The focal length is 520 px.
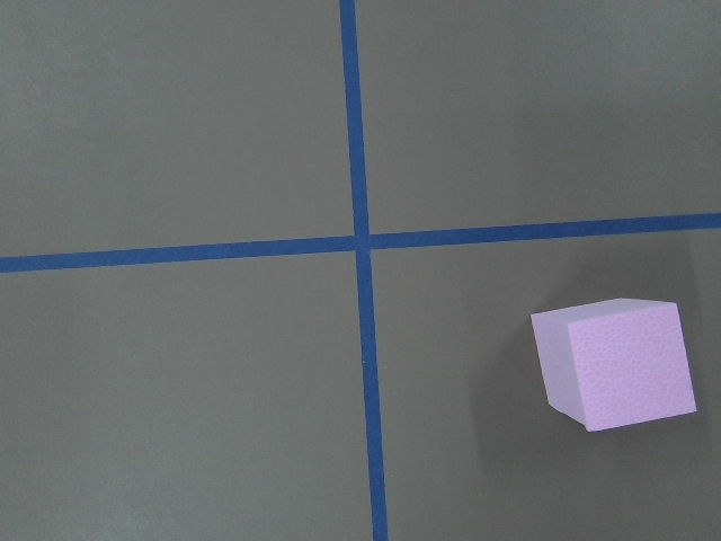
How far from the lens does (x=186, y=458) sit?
1.149ft

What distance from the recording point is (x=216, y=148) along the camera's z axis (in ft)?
1.15

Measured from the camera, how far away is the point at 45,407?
351 mm

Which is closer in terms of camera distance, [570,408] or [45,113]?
[570,408]

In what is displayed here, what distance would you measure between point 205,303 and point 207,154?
0.10 m

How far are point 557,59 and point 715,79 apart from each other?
0.353 ft

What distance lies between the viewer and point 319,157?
0.35 metres

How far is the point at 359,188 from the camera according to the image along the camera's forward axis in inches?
13.74

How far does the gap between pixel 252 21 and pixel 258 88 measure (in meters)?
0.04

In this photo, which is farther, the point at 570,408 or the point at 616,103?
the point at 616,103

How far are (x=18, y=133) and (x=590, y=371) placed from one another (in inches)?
15.34

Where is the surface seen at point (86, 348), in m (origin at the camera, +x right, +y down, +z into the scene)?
(-0.184, 0.051, 0.350)

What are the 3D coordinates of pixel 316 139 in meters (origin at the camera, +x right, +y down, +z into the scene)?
(-0.030, -0.089, 0.349)

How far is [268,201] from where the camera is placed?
34.9 cm

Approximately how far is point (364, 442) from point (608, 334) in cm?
16.8

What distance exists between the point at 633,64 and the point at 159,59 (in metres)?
0.32

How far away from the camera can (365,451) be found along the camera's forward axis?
0.35m

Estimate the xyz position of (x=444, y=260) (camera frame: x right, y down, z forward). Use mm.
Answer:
(56, -8, 349)

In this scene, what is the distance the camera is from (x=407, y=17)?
1.142 ft

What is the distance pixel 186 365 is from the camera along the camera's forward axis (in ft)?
1.15

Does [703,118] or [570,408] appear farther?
[703,118]
